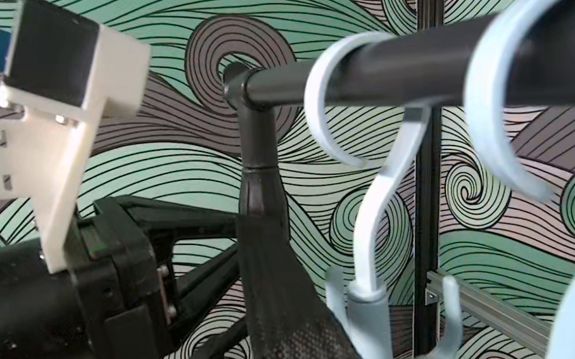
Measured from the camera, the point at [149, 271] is 6.9 inches away.
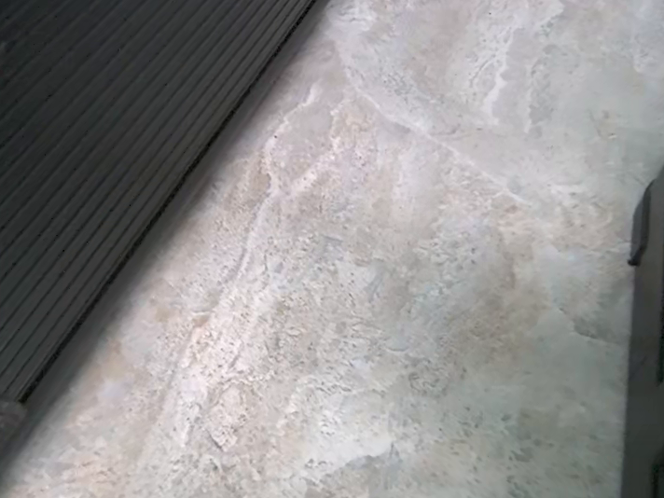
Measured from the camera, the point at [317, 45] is 13.1 inches away.
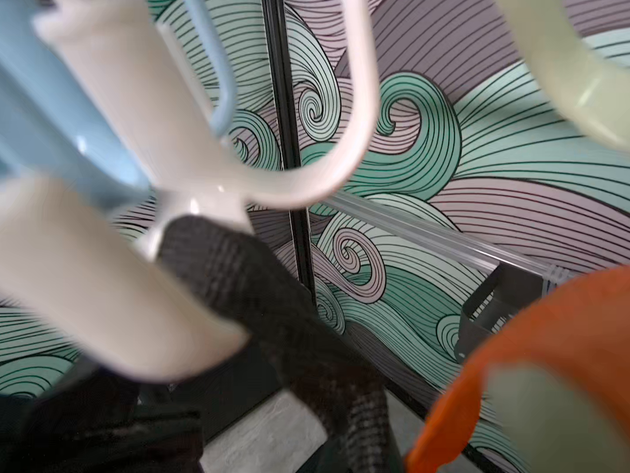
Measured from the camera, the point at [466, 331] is 11.9 inches away.
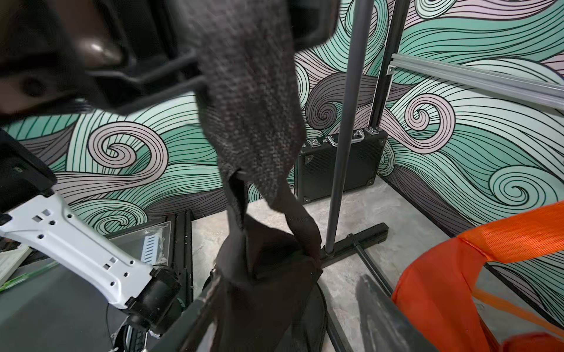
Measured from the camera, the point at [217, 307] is 3.4 inches away.
